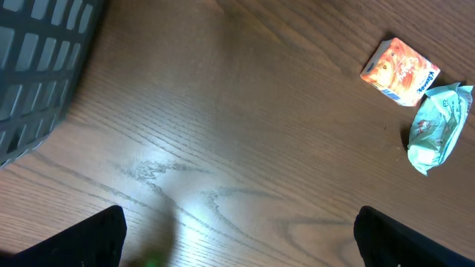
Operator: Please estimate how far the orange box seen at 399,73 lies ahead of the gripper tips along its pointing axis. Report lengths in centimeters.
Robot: 21.3 centimeters from the fingertips.
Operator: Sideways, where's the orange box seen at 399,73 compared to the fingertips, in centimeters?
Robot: 18.8 centimeters right, more or less.
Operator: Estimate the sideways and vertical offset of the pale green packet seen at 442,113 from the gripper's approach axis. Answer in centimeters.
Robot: Move 25.9 centimeters right and 3.8 centimeters down.
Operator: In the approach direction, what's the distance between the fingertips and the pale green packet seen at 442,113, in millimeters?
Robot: Looks like 213 millimeters.
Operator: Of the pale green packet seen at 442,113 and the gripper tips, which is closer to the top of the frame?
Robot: The pale green packet seen at 442,113 is nearer the top of the frame than the gripper tips.
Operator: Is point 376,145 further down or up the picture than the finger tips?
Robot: Point 376,145 is further up in the picture.
